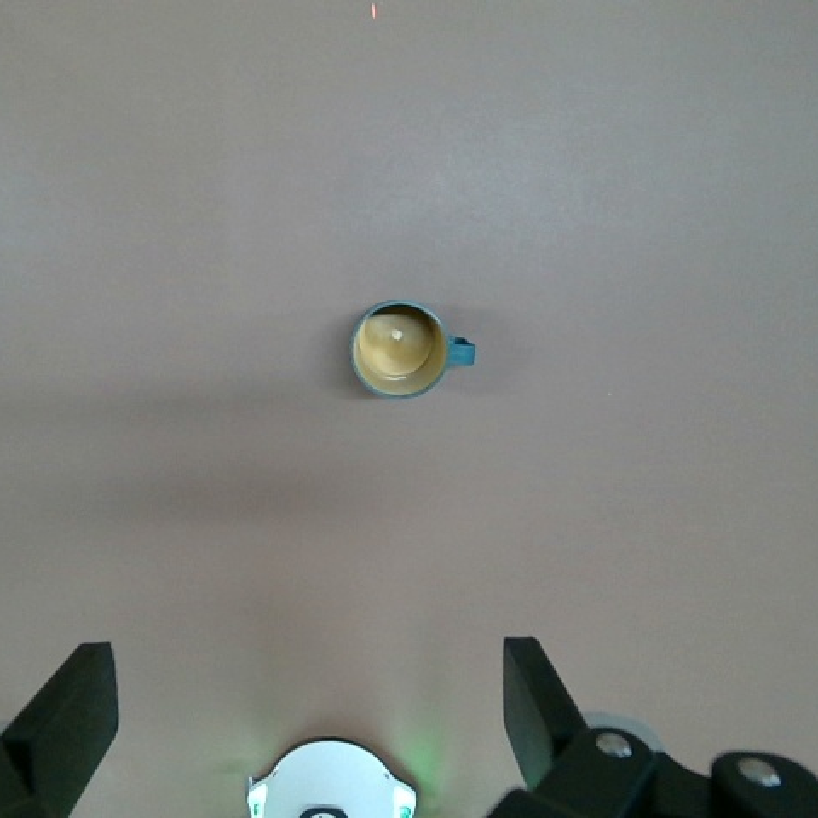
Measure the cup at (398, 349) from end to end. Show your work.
True size ≈ 9.4 cm
Edge pixels: (356, 374), (442, 323)
Size in pixels = √((442 - 356)² + (374 - 323)²) = 100 px
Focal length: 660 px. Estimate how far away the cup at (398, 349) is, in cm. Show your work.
Distance from the camera = focal length · true size / size in pixels = 660 · 9.4 / 100 = 62.0 cm
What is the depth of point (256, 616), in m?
0.704
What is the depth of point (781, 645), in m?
0.683
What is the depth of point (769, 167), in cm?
59.0
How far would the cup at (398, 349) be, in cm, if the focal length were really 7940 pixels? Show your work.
Distance from the camera = focal length · true size / size in pixels = 7940 · 9.4 / 100 = 746.4 cm
